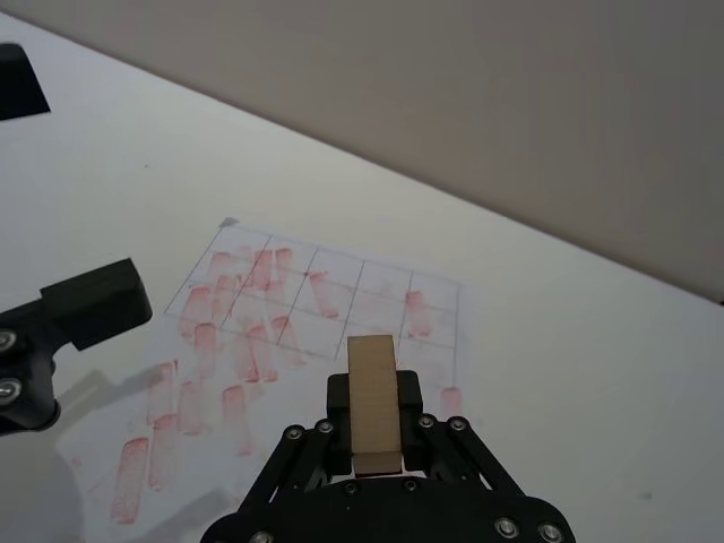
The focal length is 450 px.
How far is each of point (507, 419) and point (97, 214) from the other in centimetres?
32.2

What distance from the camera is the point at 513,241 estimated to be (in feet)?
1.231

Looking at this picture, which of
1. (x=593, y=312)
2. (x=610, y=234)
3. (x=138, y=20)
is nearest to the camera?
(x=593, y=312)

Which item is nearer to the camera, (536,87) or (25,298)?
(25,298)

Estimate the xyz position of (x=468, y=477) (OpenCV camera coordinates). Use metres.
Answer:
(0.032, 0.062, 0.133)

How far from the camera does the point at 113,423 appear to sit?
244 mm

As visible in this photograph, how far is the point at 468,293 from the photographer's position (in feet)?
1.090

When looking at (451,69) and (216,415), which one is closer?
(216,415)

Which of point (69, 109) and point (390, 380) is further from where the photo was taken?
point (69, 109)

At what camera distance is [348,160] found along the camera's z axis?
41.3cm

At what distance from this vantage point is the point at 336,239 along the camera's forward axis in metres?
0.349

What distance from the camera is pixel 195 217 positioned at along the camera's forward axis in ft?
1.119

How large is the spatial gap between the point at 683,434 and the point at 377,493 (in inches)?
10.31

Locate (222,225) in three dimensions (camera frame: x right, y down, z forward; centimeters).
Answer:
(-10.7, -3.5, 34.0)

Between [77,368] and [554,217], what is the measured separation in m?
0.375

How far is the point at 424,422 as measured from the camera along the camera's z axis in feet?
0.500

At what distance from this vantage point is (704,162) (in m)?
0.314

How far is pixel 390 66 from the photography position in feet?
1.243

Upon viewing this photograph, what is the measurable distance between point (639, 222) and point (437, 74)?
20.4 cm

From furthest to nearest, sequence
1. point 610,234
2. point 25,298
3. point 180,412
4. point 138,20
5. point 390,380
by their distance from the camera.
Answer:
point 138,20, point 610,234, point 25,298, point 180,412, point 390,380

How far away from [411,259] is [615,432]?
0.584 feet

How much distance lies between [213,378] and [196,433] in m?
0.033

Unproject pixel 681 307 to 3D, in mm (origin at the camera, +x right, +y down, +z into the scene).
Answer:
(250, 28, 346)
